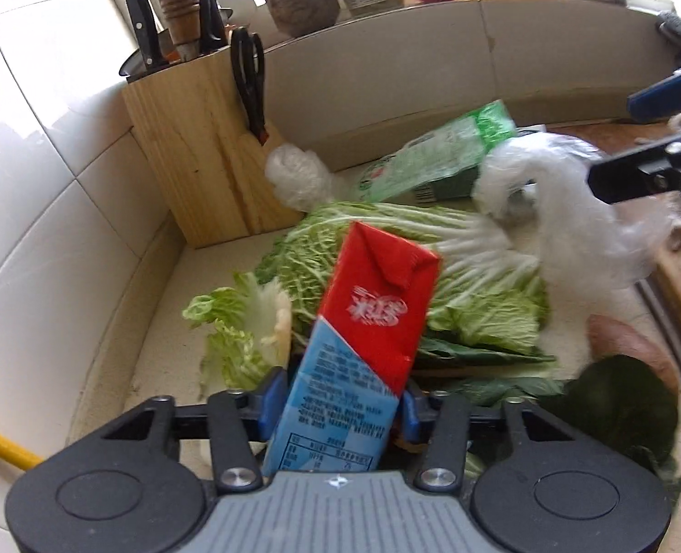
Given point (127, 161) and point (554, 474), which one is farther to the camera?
point (127, 161)

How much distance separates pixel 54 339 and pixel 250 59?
0.970 ft

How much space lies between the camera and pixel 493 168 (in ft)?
0.626

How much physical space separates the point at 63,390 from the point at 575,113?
0.618 meters

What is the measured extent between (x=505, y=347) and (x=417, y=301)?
0.075 meters

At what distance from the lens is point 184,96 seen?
244 mm

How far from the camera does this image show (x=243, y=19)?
356mm

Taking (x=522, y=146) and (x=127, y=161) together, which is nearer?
(x=522, y=146)

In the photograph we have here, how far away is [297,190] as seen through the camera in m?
0.281

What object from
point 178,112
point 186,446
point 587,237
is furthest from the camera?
point 178,112

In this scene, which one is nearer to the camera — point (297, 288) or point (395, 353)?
point (395, 353)

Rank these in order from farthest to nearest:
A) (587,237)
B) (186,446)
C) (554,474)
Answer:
(186,446)
(587,237)
(554,474)

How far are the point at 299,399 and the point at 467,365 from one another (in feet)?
0.319

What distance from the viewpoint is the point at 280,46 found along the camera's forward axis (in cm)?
30.6

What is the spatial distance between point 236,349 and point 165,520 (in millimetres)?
121

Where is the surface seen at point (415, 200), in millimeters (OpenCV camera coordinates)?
(60, -61, 265)

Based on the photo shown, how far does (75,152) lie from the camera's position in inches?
10.34

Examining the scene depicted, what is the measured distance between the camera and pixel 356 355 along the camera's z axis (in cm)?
11.9

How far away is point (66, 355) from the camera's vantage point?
0.220 m

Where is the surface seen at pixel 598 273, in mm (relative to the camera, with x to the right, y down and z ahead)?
(157, -4, 165)

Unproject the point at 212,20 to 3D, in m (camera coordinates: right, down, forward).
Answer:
(-0.108, -0.224, 0.219)

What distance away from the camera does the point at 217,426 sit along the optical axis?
0.077m

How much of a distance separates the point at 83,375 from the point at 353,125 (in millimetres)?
384
